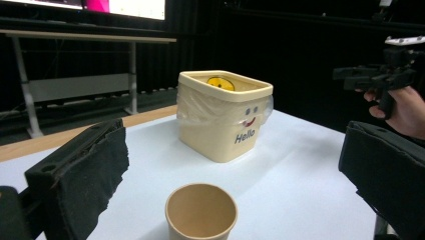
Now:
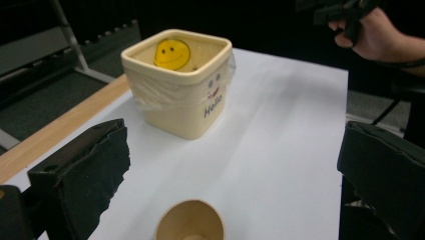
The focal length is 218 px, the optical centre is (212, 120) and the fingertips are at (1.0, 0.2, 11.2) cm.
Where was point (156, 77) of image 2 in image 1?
[204, 92]
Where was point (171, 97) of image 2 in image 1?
[211, 112]
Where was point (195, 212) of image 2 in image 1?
[209, 203]
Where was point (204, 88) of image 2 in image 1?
[242, 112]
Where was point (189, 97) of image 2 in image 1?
[227, 115]
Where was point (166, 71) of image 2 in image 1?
[214, 87]
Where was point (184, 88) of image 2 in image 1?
[225, 105]
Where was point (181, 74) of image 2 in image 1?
[226, 91]
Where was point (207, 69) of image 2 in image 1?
[248, 94]
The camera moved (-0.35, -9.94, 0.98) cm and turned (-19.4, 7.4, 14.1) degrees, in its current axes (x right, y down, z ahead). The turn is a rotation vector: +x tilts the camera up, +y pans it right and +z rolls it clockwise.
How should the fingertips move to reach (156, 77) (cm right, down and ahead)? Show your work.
Match in image 1: (204, 92)
Lens distortion: small
With the camera's turn undone = (204, 92) rotated by (19.4, -7.4, -14.1) degrees = (156, 17)
Disparity in y = 17 - 77 = -60 px
Pixels from centre = 17 - 120 = -103 px
Depth = (focal length * move down - pixels from centre * move ahead) / disparity = (218 * (-9.94) - (-103) * 0.98) / (-60) = (-2166.92 - (-100.94)) / (-60) = -2065.98 / (-60) = 34.4 cm
Right of the camera = (x - centre x) * depth / focal length = (156 - 212) * 34.4 / 218 = -8.8 cm
Down from the camera = (y - centre y) * depth / focal length = (77 - 120) * 34.4 / 218 = -6.8 cm
Offset = (right, down, depth) - fingertips = (-8.8, -6.8, 34.4) - (1.0, 0.2, 11.2) = (-9.8, -7.0, 23.2) cm
If I closed now, would that point be between the fingertips? no
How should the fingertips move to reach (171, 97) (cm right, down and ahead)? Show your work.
Match in image 1: (211, 112)
Lens distortion: small
With the camera's turn undone = (211, 112) rotated by (19.4, -7.4, -14.1) degrees = (170, 39)
Disparity in y = 39 - 97 = -58 px
Pixels from centre = 39 - 120 = -81 px
Depth = (focal length * move down - pixels from centre * move ahead) / disparity = (218 * (-9.94) - (-81) * 0.98) / (-58) = (-2166.92 - (-79.38)) / (-58) = -2087.54 / (-58) = 36.0 cm
Right of the camera = (x - centre x) * depth / focal length = (171 - 212) * 36.0 / 218 = -6.8 cm
Down from the camera = (y - centre y) * depth / focal length = (97 - 120) * 36.0 / 218 = -3.8 cm
Offset = (right, down, depth) - fingertips = (-6.8, -3.8, 36.0) - (1.0, 0.2, 11.2) = (-7.8, -4.0, 24.8) cm
If I closed now, would that point be between the fingertips? no
